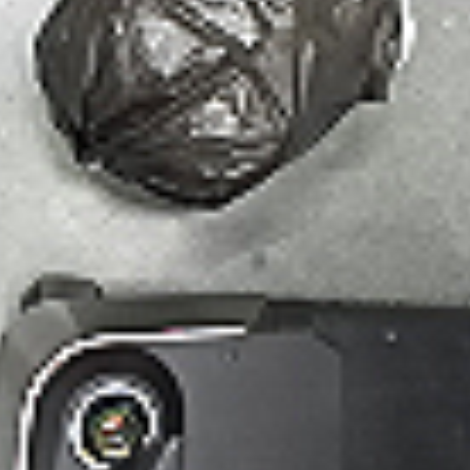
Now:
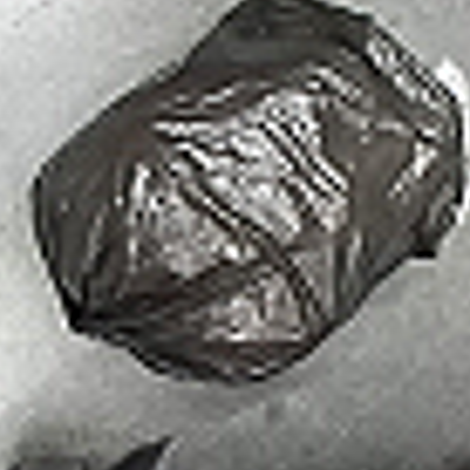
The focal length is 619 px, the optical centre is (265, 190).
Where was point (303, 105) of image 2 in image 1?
out of view
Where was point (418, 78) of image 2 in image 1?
out of view
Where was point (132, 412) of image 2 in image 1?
[134, 256]
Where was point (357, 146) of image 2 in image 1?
out of view
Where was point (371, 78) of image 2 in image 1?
out of view
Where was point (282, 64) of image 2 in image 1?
out of view
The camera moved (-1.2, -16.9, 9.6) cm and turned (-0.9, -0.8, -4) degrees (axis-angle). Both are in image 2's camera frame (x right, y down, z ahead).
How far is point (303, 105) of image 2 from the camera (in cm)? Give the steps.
In image 1: out of view, so can't triangulate
Depth by eye ≈ 44.2 cm
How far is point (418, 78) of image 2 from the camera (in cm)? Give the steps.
In image 1: out of view, so can't triangulate
Depth by eye ≈ 47.4 cm
